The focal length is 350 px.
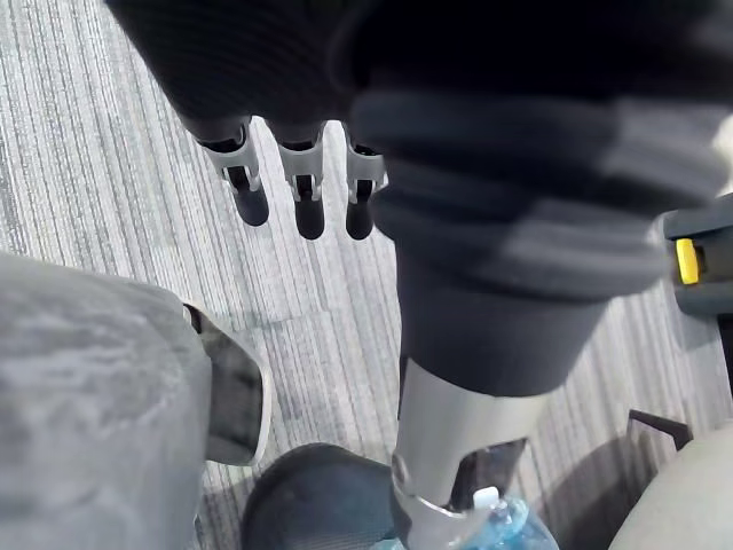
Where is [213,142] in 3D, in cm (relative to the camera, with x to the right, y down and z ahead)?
(-5.0, -4.4, 10.7)

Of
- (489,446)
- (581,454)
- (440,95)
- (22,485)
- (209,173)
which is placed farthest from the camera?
(581,454)

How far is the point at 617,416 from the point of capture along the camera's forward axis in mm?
758

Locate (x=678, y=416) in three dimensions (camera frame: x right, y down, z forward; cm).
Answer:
(77.7, 33.4, 88.1)

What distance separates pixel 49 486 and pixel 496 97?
18.4 cm

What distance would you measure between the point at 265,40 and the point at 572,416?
0.807m

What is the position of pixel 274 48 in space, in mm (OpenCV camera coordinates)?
(-17, -41, 60)

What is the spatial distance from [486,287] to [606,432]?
876 millimetres

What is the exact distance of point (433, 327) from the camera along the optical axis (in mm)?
70

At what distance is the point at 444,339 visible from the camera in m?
0.070

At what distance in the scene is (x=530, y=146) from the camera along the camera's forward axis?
0.050m

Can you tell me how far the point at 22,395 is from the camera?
123 millimetres

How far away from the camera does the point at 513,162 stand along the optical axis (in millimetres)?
52

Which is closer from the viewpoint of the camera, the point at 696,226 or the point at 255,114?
the point at 255,114

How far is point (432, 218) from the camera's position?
62mm

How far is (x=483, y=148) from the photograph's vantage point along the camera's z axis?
0.052 meters

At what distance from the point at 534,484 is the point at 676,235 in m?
0.879

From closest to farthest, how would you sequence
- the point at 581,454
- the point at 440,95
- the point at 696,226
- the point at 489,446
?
the point at 440,95 → the point at 489,446 → the point at 581,454 → the point at 696,226

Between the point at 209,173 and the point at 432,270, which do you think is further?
the point at 209,173

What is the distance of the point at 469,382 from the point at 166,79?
0.089 metres

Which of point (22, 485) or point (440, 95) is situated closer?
point (440, 95)

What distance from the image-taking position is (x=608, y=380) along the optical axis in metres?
0.755
